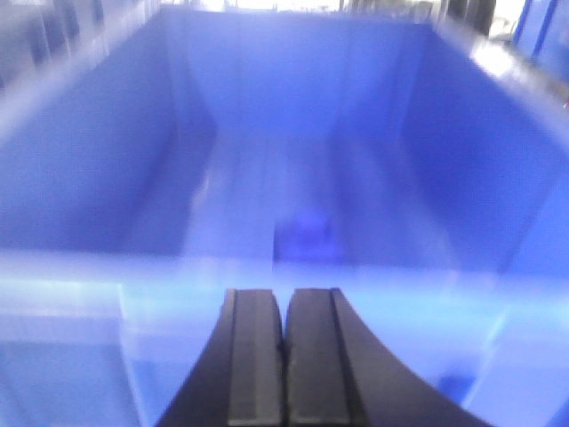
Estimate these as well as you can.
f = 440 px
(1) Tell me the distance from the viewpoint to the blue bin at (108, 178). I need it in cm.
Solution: 37.3 centimeters
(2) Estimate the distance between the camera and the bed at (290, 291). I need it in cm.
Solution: not in this picture
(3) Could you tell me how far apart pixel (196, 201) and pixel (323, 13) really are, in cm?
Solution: 26.9 centimeters
